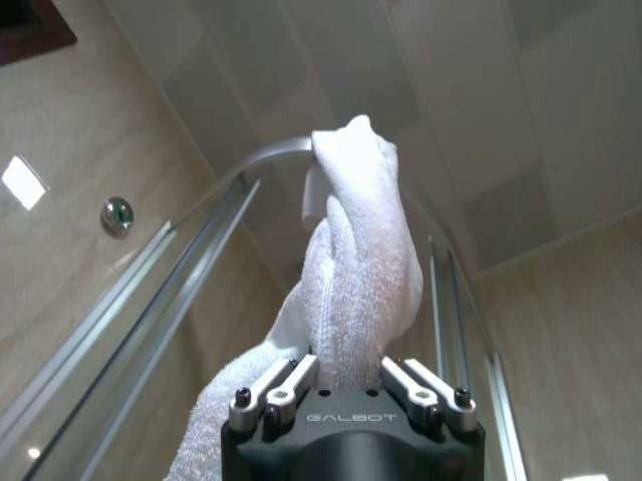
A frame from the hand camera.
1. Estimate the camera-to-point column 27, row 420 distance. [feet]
2.3ft
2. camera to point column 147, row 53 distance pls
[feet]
4.1ft
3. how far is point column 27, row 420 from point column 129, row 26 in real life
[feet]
3.4ft
